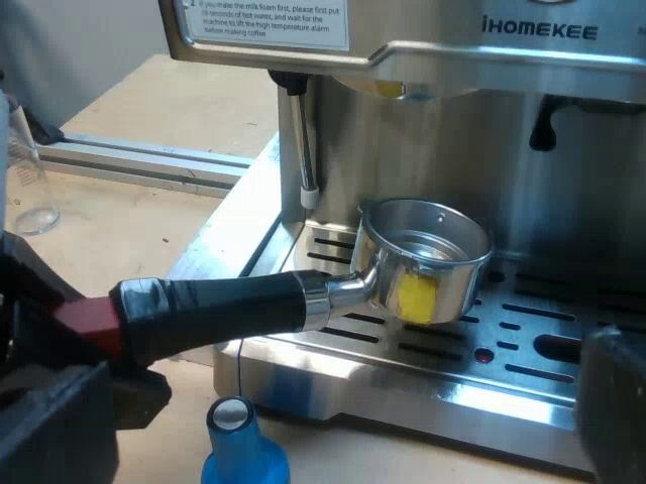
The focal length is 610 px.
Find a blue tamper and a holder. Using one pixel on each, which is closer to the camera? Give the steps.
Blue tamper: pixel (237, 449), depth ~ 31.6 cm
Holder: pixel (419, 267), depth ~ 25.8 cm
Comparison: 25.8 < 31.6
Closer to the camera: holder
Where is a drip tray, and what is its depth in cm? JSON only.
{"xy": [525, 343], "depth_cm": 36.1}
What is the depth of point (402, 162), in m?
0.402
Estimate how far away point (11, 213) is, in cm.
53.9
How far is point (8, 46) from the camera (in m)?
1.534
